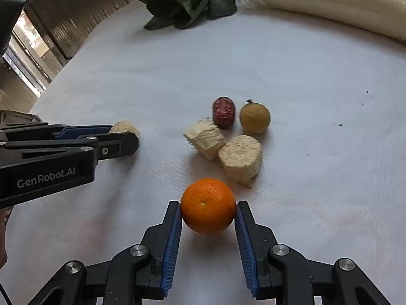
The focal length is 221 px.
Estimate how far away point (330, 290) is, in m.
0.061
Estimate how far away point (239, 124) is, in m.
0.175
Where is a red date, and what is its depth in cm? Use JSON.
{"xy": [224, 112], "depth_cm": 16.6}
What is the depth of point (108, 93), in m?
0.252
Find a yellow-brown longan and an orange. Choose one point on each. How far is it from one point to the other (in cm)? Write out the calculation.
Yellow-brown longan: at (254, 117), depth ≈ 15.2 cm
Orange: at (208, 206), depth ≈ 10.9 cm
Offset in the image plane ≈ 6.1 cm
Depth offset = 15.2 − 10.9 = 4.3 cm
Distance = √(offset in the image plane² + depth offset²) = √(6.1² + 4.3²) = 7.5 cm
